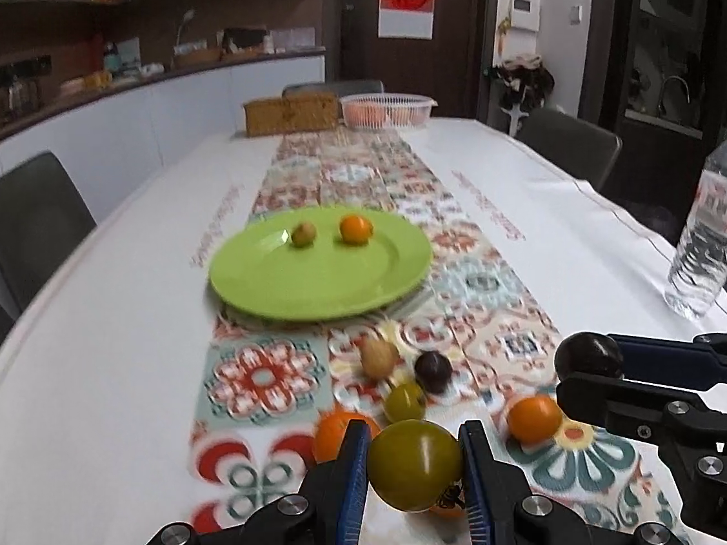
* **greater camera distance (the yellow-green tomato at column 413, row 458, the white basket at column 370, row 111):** white basket
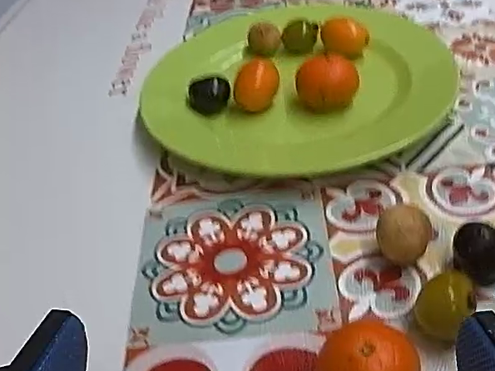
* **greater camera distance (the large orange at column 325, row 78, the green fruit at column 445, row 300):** large orange
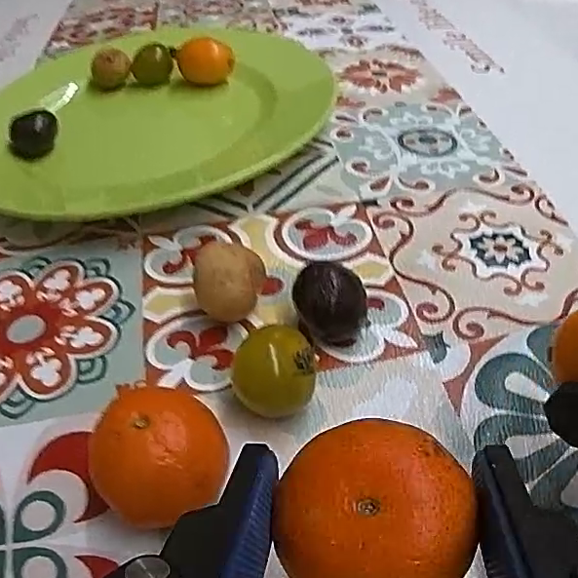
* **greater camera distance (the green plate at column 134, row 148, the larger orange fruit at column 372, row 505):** green plate
